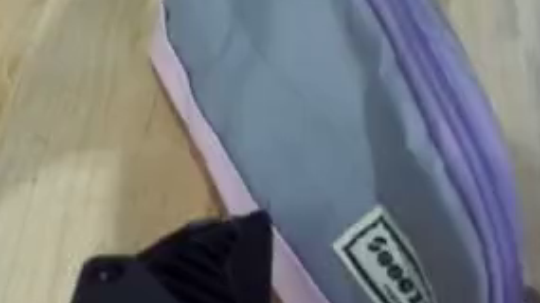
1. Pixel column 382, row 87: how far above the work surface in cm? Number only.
8.5
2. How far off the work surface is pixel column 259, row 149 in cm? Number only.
4.5
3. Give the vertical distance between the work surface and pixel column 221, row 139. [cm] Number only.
3.6
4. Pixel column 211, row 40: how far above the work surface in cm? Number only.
5.2
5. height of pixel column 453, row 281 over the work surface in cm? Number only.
7.1
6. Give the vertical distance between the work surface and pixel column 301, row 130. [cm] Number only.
5.7
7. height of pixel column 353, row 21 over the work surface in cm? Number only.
8.8
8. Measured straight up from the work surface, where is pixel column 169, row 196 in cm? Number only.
0.0
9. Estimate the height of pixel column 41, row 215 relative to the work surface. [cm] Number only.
0.0
